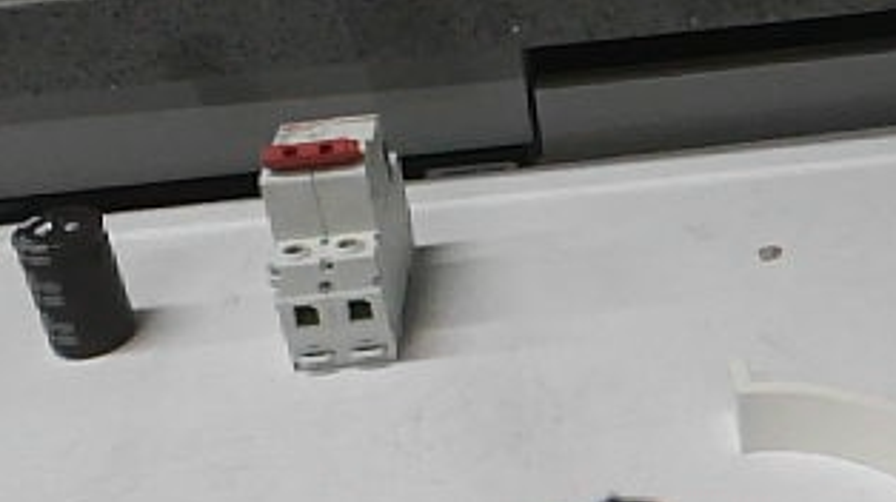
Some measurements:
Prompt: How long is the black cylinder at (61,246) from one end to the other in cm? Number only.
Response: 5

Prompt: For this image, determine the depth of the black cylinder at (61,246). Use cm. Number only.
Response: 47

